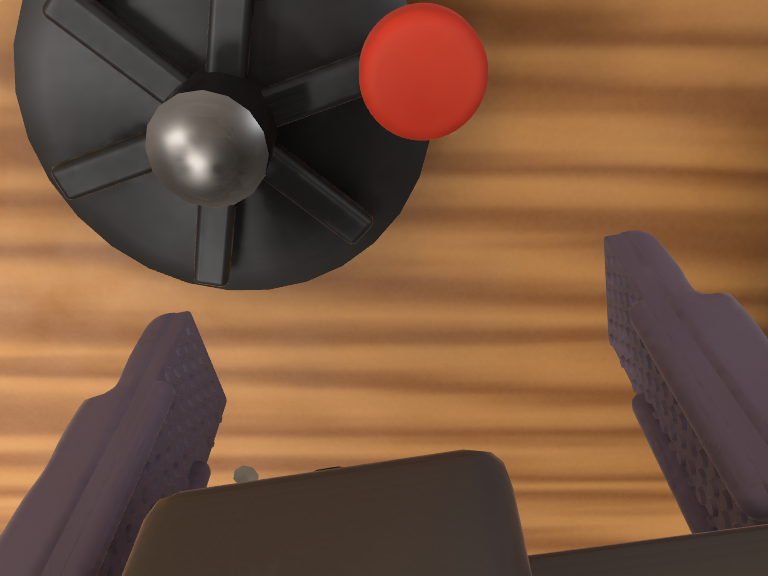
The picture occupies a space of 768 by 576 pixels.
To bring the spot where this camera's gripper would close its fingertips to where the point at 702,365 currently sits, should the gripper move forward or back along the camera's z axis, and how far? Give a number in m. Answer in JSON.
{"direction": "back", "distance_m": 0.054}

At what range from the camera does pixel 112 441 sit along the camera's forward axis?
0.118 m

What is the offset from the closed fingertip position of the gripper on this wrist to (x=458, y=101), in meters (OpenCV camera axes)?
(0.012, -0.049, -0.015)

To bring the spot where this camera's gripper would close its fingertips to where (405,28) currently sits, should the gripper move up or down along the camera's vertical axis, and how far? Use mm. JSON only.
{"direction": "up", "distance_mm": 61}

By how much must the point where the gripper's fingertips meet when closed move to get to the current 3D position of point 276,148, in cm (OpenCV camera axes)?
(-3.2, -4.5, 1.5)

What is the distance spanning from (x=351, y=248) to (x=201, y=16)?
0.074m

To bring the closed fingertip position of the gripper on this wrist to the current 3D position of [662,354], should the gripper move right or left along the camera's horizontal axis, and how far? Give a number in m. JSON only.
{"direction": "right", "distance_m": 0.042}

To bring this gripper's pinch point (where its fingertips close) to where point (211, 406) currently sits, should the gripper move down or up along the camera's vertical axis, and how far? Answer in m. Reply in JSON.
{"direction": "down", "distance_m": 0.020}

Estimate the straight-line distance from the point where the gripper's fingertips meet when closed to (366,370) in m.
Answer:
0.107

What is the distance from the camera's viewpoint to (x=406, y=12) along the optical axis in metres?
0.136

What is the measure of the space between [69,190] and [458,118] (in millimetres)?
104

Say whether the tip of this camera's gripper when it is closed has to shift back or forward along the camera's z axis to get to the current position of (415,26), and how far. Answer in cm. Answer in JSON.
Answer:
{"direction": "back", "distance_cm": 2.3}

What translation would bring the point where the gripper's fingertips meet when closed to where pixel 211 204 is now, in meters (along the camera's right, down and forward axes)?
(-0.045, -0.028, 0.001)

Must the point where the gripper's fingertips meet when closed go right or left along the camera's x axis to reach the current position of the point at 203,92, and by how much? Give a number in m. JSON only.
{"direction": "left", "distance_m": 0.044}

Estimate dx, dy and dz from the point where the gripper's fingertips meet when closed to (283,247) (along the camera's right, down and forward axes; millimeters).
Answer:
(-34, -20, 37)

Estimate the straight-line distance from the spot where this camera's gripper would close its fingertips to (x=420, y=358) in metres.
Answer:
0.104

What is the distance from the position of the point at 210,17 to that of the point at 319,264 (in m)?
0.075

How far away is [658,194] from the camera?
0.748 ft

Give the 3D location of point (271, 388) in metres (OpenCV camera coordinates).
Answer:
(-0.045, 0.040, 0.264)

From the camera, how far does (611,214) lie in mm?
231
